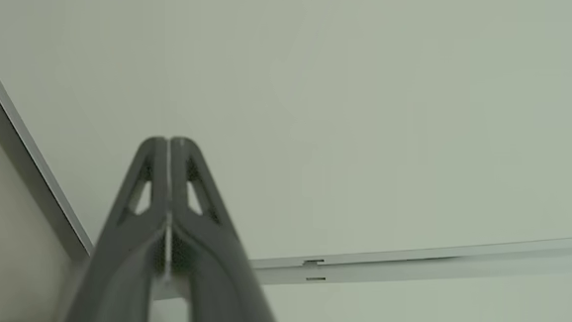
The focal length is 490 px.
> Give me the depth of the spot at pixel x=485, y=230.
838 millimetres
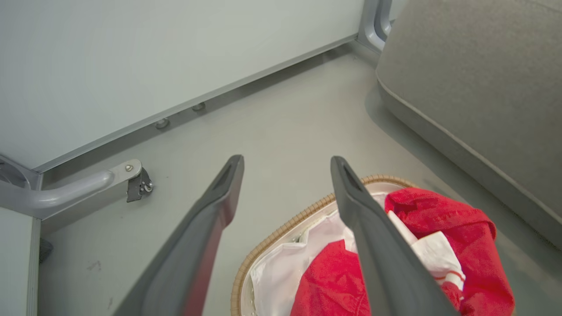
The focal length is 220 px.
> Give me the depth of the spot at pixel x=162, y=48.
415 millimetres
